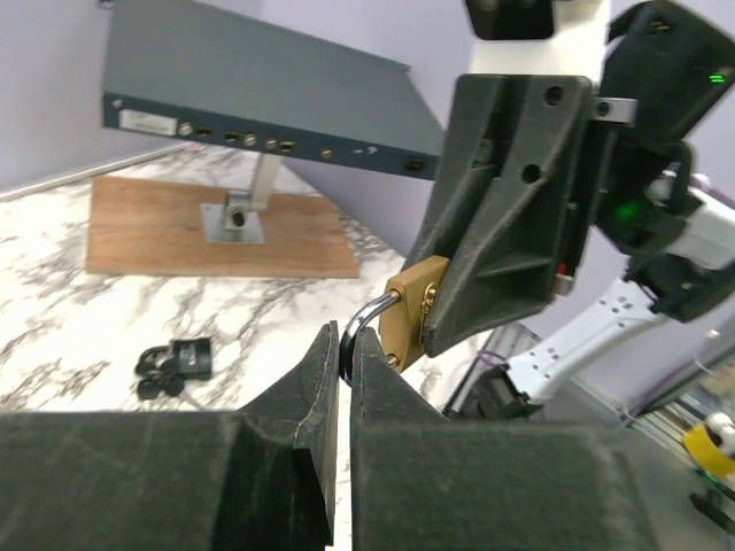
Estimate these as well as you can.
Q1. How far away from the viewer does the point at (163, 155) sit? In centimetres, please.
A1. Around 88.1 cm.

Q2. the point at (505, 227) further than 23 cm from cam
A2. No.

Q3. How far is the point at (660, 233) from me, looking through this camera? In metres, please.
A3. Around 0.283 m.

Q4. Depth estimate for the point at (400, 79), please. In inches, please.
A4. Around 29.2 in.

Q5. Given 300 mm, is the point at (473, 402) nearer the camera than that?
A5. No.

